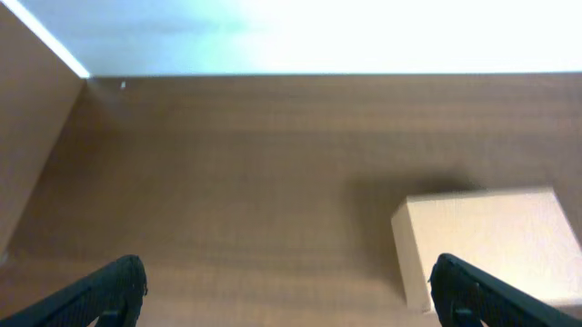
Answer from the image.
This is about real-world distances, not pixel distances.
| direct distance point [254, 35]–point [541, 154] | 0.577 metres |
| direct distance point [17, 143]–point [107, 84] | 0.221 metres |
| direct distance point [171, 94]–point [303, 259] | 0.466 metres |
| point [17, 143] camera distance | 0.557 metres |
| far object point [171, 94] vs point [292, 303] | point [171, 94] |
